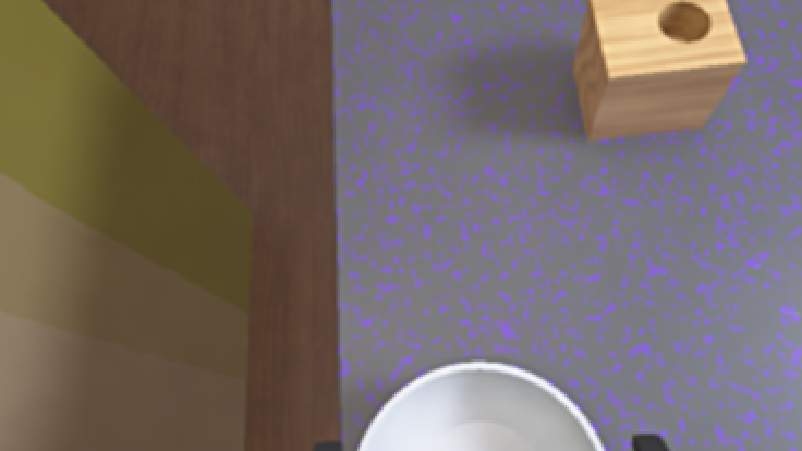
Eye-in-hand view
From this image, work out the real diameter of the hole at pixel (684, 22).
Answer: Approx. 1.0 in.
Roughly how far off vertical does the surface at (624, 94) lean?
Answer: Approx. 0°.
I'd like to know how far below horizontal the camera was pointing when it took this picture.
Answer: Approx. 66°.
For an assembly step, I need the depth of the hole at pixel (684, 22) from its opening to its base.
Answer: Approx. 0.9 in.
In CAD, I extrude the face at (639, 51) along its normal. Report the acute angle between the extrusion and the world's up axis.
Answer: Approx. 0°.
